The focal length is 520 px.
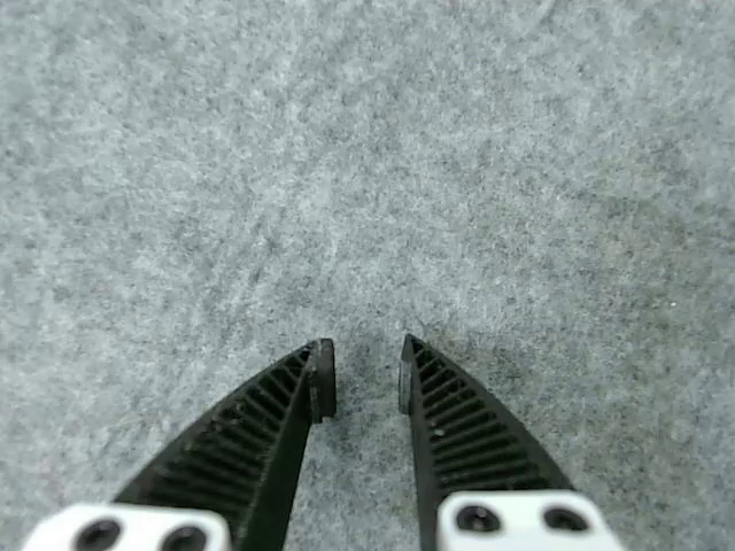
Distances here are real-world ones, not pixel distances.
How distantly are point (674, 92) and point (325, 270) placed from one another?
4.35 inches

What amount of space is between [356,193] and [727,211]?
103 millimetres

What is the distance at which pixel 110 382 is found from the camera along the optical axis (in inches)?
5.94

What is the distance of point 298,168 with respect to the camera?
0.152m

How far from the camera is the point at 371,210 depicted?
15.0cm

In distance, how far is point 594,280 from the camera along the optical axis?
0.477ft

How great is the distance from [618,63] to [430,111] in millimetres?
55

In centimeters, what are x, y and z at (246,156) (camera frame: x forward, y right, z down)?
(15.3, -3.2, -3.3)

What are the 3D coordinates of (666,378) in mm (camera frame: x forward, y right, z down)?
(143, 85, 30)

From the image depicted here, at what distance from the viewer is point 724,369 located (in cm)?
14.2

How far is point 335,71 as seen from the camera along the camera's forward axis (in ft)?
0.503

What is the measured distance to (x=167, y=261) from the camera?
0.500ft

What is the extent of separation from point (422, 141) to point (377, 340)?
5.8cm

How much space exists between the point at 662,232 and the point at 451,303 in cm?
6.1

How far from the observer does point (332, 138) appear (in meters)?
0.152

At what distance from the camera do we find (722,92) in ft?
0.482

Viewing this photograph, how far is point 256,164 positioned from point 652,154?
0.368ft

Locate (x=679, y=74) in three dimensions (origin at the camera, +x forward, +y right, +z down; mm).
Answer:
(148, 92, -55)
